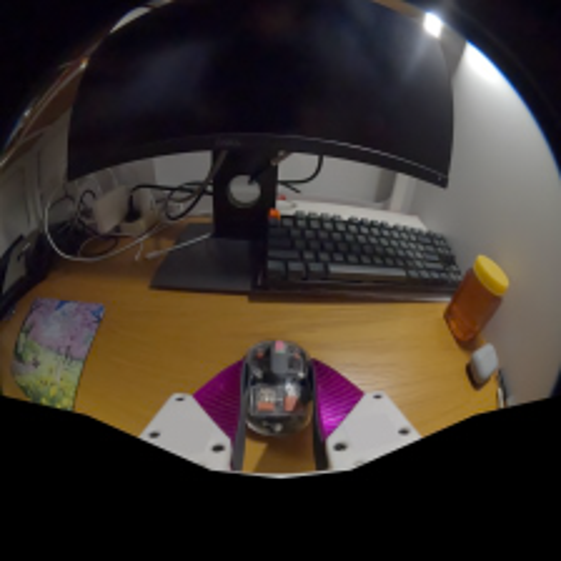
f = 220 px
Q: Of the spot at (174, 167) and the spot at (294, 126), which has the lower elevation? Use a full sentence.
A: The one that's lower is the spot at (174, 167).
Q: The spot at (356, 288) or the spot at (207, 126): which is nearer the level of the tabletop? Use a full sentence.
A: The one that's lower is the spot at (356, 288).
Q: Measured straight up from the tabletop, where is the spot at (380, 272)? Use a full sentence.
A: The spot at (380, 272) is 4.9 centimeters above the tabletop.
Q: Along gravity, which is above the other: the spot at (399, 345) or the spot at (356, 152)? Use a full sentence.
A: The one that's higher is the spot at (356, 152).
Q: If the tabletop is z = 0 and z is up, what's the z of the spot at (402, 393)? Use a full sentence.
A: Measured up from the tabletop, the spot at (402, 393) is at 0.0 centimeters.
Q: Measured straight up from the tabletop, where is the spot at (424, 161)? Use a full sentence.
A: Relative to the tabletop, the height of the spot at (424, 161) is 20.3 centimeters.
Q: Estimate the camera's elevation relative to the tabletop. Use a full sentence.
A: The camera is 20.2 centimeters above the tabletop.
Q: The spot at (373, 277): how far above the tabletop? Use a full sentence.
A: Relative to the tabletop, the height of the spot at (373, 277) is 4.2 centimeters.
